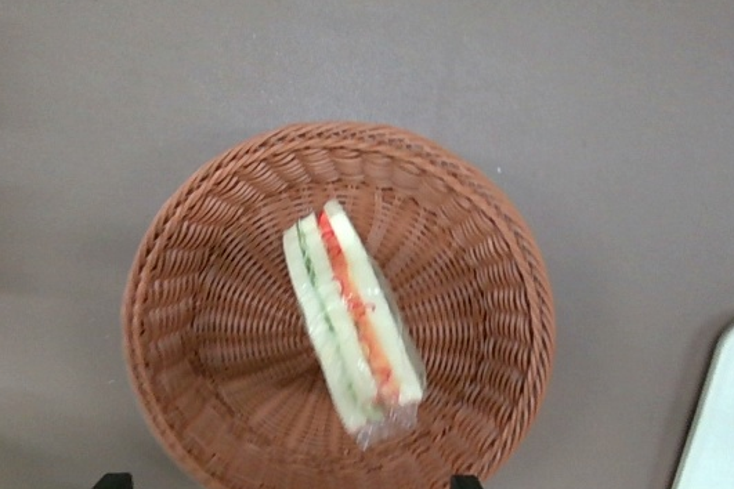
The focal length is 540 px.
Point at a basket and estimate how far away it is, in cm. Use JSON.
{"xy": [209, 333], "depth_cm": 41.1}
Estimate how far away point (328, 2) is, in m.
0.360
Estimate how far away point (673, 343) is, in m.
0.411
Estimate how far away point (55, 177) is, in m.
0.395
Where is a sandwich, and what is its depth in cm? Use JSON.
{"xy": [350, 318], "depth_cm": 31.2}
